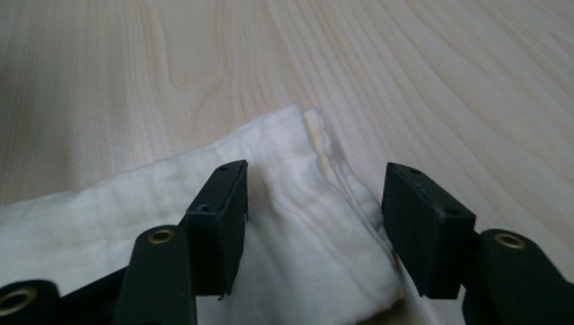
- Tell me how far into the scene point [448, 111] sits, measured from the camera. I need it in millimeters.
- ~132 mm
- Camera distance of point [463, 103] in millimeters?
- ~134 mm
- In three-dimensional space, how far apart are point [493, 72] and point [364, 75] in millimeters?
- ~63 mm
